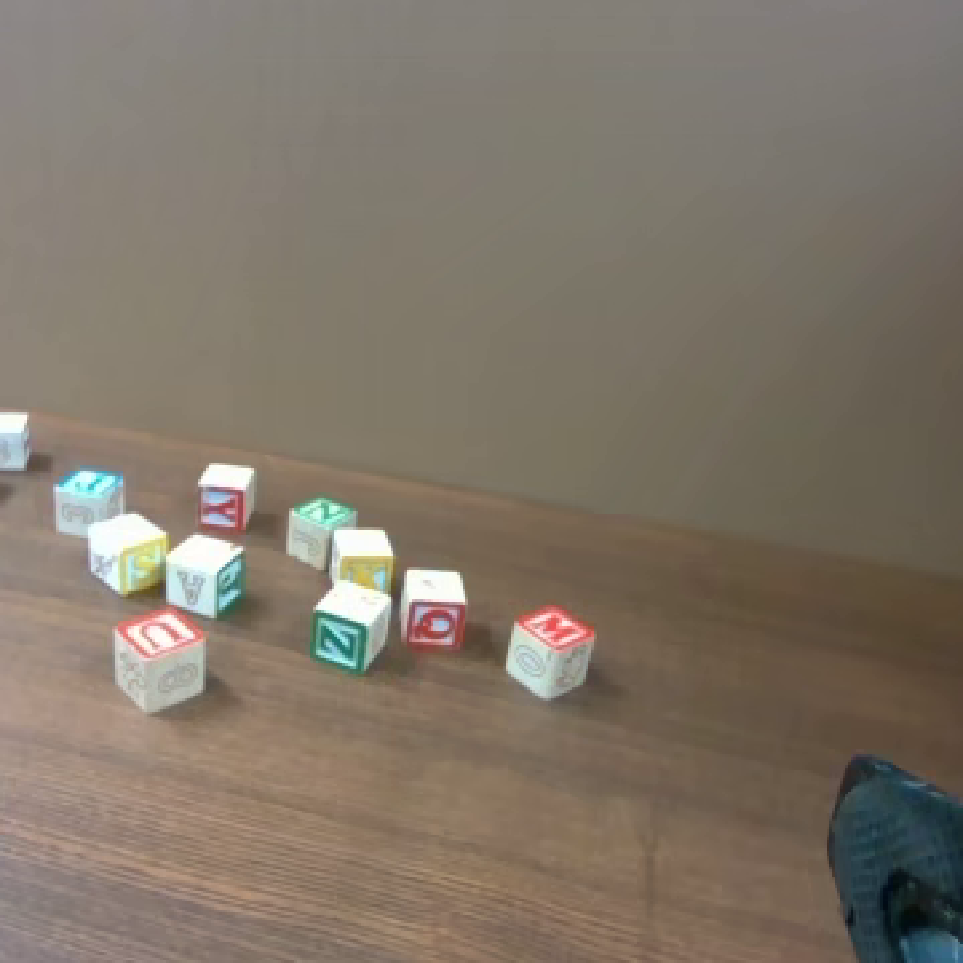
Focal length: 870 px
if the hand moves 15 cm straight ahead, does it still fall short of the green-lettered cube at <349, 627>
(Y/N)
Y.
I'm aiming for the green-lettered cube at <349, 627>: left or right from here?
Left.
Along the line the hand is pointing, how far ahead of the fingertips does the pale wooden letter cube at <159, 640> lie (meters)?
0.245 m.
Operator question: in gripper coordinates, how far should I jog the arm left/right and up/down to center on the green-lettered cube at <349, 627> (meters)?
0.034 m to the left; 0.169 m down.
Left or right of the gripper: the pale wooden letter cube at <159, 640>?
Left.
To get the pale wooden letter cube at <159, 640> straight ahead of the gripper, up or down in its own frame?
Down.
